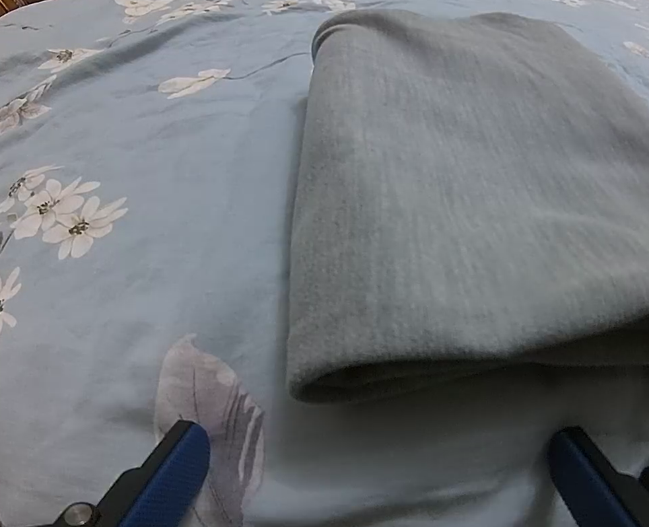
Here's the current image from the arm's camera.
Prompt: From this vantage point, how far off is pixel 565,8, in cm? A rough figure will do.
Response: roughly 47 cm

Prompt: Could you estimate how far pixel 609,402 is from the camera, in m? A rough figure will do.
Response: roughly 0.09 m

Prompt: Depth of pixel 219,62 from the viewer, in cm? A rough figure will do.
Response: roughly 30 cm

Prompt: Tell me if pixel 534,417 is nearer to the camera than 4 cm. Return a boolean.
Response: false

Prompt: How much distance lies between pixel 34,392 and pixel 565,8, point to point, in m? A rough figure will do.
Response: roughly 0.74 m

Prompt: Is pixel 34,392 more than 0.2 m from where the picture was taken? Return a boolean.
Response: false

